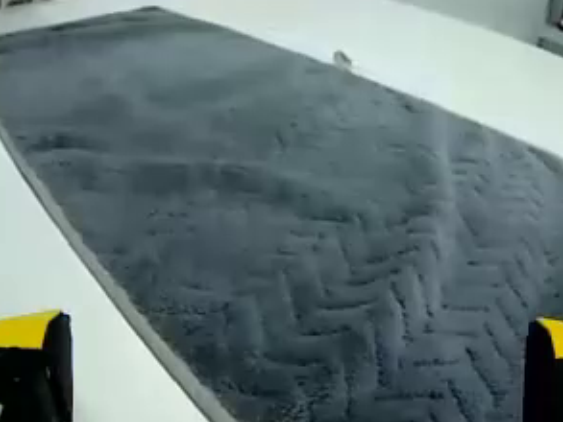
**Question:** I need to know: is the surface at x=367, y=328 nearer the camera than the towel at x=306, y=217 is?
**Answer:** yes

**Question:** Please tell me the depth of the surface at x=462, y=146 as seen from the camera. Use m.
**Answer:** approximately 0.30 m

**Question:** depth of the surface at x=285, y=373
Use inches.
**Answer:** approximately 6 in

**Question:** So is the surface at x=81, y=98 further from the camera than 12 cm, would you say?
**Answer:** yes

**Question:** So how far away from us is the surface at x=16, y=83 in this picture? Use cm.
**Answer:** approximately 31 cm

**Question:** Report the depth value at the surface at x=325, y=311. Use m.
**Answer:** approximately 0.17 m

